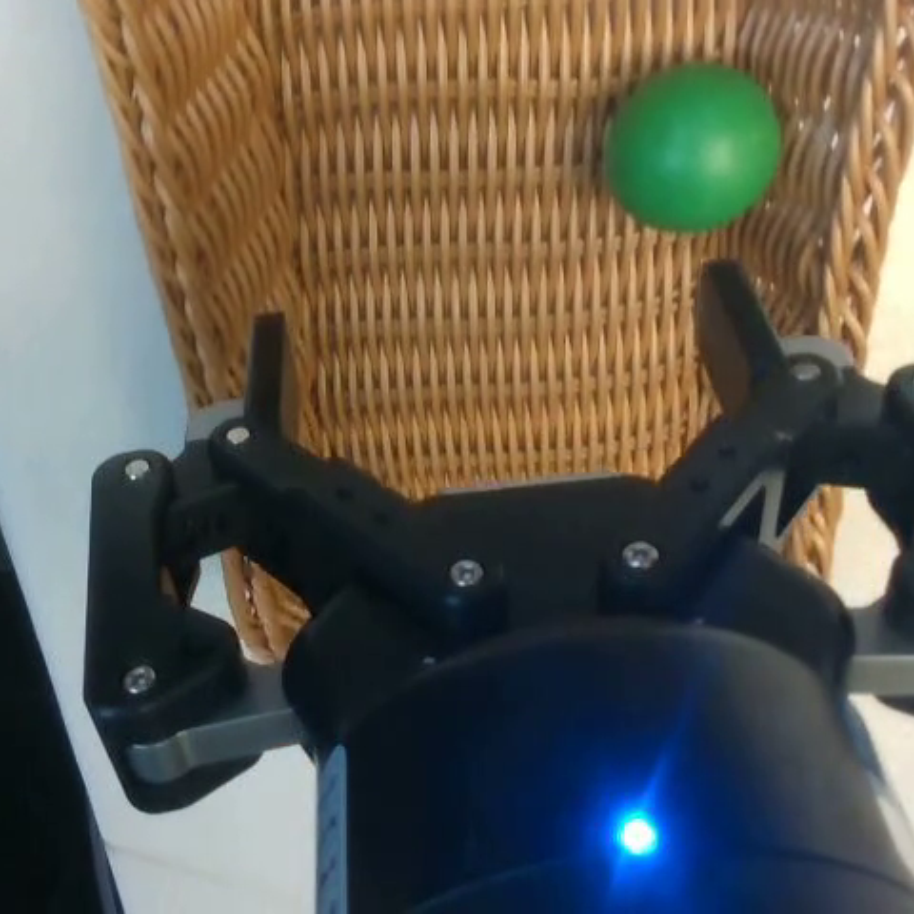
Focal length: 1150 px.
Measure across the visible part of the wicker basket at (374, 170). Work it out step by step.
Actual span ≈ 18.6 cm
Edges: (149, 247), (884, 247)
Apparent span = 884 − 149 = 735 px
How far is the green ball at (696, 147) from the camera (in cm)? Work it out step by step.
Actual span ≈ 4.3 cm
Edges: (606, 147), (779, 147)
Apparent span = 779 − 606 = 173 px
Distance from the camera = focal length × actual span / apparent span = 1150 × 4.3 / 173 = 28.6 cm
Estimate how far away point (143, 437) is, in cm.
43.3
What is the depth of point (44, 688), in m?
1.51
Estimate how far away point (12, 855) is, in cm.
135.3
